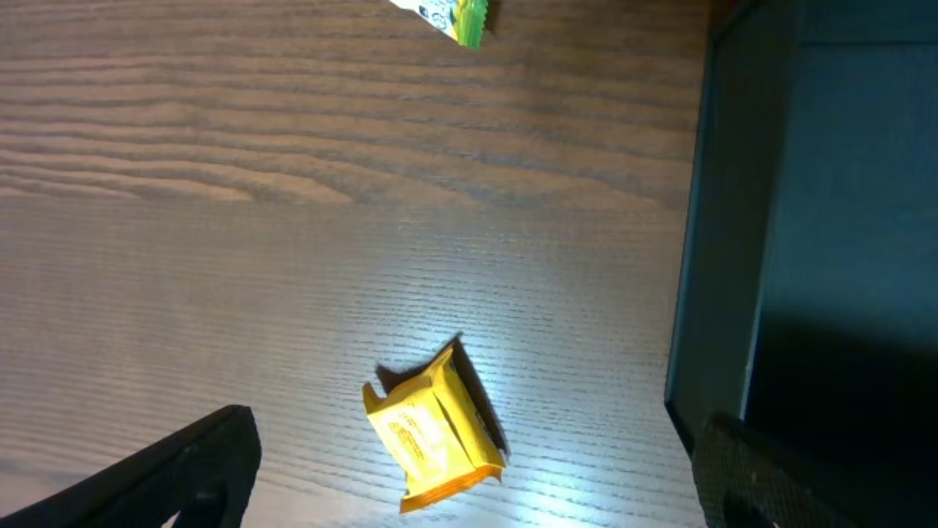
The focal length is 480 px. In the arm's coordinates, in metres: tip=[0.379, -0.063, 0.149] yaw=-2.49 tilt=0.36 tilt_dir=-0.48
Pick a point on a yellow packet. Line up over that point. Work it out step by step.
Yellow packet: at (428, 424)
Going straight down, the gripper lands at: (518, 288)
Gap right in the picture ≈ -0.042 m
Gap up in the picture ≈ -0.067 m
Picture right, in the arm's axes = (cos(yaw), sin(yaw)) = (cos(-2.49), sin(-2.49)) = (-0.795, -0.606)
Picture up, in the arm's axes = (-sin(yaw), cos(yaw)) = (0.606, -0.795)
Move = gap right × picture right + gap up × picture up = -0.042 × (-0.795, -0.606) + (-0.067) × (0.606, -0.795) = (-0.007, 0.079) m
Target = tip + move = (0.379, -0.063) + (-0.007, 0.079) = (0.372, 0.016) m
Length of the move = √((-0.007)² + 0.079²) = 0.079 m
Lined up before the move (within 0.02 m)? 0.079 ≥ 0.02, so no
